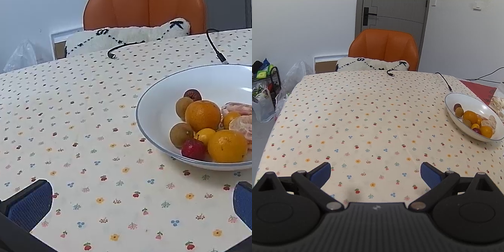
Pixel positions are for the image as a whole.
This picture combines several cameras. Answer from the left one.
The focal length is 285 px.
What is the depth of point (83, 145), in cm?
36.1
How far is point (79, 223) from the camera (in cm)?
25.5
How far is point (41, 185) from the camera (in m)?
0.11
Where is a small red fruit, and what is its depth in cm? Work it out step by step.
Location: (193, 149)
Edge pixels: (182, 146), (206, 151)
Size in the image = √((206 − 182)² + (151 − 146)²) = 25 px
True size ≈ 2.5 cm
Distance = focal length × true size / size in the image = 285 × 2.5 / 25 = 28.5 cm
